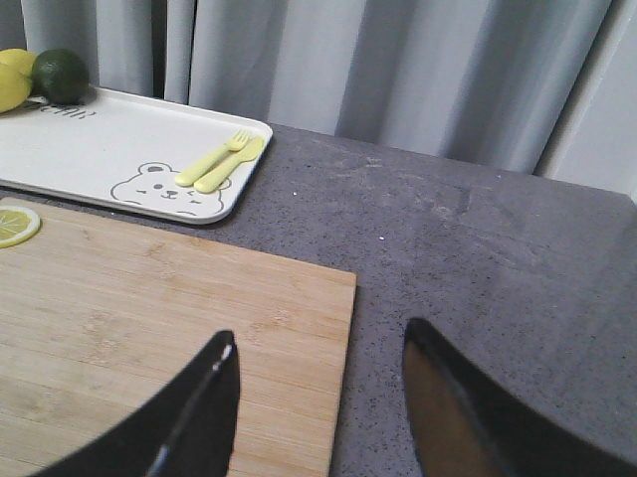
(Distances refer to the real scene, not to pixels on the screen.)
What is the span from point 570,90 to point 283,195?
1.469ft

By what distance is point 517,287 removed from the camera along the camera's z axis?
48.4 cm

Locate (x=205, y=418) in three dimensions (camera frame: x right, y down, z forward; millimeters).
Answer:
(-17, 30, 78)

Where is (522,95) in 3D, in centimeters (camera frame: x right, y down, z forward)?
(29.5, -18.8, 70.5)

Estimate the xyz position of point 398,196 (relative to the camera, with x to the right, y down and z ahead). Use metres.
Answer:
(0.103, -0.038, 0.606)

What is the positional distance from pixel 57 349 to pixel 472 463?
327mm

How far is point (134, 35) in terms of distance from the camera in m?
0.699

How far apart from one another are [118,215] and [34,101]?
0.291 metres

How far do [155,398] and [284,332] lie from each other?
0.285m

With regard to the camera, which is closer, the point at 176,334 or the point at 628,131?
the point at 176,334

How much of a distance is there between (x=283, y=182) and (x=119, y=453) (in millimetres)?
528

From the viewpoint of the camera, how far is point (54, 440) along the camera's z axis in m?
0.274

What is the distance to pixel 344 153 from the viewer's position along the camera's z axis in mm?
683

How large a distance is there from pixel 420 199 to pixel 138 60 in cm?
45.5

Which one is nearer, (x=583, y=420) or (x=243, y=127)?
(x=583, y=420)

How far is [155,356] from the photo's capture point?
0.330 m

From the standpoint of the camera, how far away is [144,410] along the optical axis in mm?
80

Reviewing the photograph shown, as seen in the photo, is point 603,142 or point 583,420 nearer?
point 583,420

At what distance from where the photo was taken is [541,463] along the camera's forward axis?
0.060m

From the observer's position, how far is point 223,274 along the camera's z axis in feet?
1.333

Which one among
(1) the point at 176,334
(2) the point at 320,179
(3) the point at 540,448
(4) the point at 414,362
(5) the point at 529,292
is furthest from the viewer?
(2) the point at 320,179

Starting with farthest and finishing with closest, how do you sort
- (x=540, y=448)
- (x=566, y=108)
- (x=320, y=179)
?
(x=566, y=108) → (x=320, y=179) → (x=540, y=448)

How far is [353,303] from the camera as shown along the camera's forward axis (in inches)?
15.84
